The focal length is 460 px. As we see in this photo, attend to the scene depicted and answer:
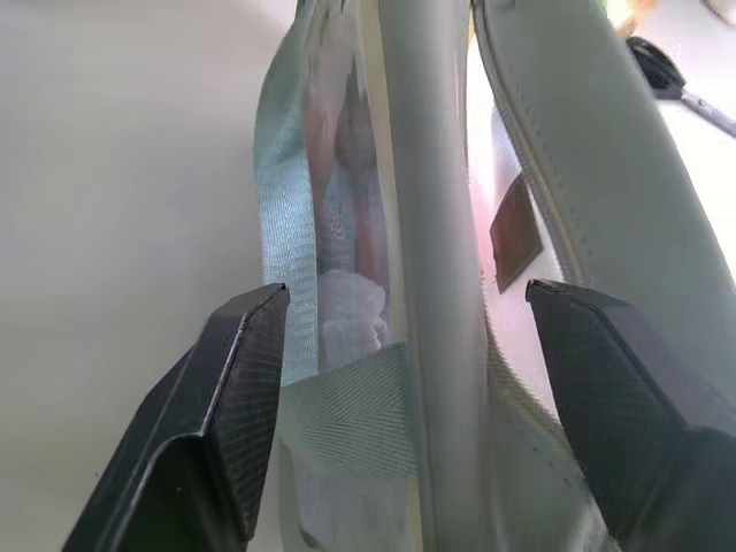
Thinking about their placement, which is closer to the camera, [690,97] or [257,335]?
[257,335]

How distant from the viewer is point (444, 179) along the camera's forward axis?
0.08 metres

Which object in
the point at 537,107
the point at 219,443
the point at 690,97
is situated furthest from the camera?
the point at 690,97

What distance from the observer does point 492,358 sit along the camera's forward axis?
0.294 ft

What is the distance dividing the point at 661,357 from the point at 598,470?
0.072 ft

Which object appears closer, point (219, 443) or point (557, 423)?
point (219, 443)

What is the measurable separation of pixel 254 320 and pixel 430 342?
1.24 inches

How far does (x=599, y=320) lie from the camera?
0.243ft

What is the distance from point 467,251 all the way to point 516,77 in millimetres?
60

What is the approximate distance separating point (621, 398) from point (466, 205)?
0.04 metres

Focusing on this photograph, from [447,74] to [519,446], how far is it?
73 millimetres

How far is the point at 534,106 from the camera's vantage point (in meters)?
0.12

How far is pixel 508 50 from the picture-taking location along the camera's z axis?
0.387 feet

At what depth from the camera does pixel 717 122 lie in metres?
0.43

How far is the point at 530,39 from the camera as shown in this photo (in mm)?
117

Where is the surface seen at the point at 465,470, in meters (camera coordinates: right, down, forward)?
(0.018, 0.035, 0.081)

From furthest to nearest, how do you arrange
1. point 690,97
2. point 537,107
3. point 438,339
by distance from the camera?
point 690,97, point 537,107, point 438,339

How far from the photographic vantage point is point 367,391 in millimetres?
99

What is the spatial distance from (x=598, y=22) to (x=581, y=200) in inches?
1.89

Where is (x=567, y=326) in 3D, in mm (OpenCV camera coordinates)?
(38, 9, 84)

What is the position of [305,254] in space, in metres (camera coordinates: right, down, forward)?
(-0.016, -0.006, 0.132)

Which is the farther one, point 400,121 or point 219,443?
point 400,121

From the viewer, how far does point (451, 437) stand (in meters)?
0.08
